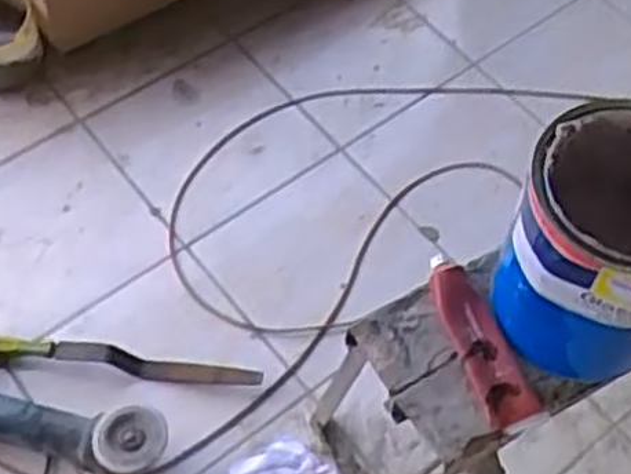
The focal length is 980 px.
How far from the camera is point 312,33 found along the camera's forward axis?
1875mm

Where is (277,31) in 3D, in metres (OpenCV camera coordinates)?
(-0.073, -0.395, 1.863)

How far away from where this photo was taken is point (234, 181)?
1627mm

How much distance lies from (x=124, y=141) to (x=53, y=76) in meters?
0.20

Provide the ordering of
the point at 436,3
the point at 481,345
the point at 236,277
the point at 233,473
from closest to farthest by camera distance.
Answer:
the point at 481,345
the point at 233,473
the point at 236,277
the point at 436,3

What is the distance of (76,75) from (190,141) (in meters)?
0.25

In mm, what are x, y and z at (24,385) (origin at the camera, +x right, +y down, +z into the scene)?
(-421, 214, 1439)

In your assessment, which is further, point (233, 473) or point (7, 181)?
point (7, 181)

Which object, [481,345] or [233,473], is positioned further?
[233,473]

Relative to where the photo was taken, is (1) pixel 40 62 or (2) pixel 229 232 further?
(1) pixel 40 62

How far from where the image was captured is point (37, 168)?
1.66 m

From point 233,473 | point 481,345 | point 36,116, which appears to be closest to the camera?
point 481,345

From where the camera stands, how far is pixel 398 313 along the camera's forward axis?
93.9 centimetres

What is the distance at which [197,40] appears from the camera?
1.80 metres

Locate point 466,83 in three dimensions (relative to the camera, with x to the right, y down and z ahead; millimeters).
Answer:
(273, -278, 1749)

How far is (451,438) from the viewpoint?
0.87m

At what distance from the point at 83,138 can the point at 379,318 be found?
2.926 feet

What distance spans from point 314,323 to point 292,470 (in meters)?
0.22

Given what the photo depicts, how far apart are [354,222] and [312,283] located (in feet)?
0.41

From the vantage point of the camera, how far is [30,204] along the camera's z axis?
160.7 cm

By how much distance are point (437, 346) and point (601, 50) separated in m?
1.11

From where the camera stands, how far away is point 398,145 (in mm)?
1670

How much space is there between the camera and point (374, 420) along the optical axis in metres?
1.37
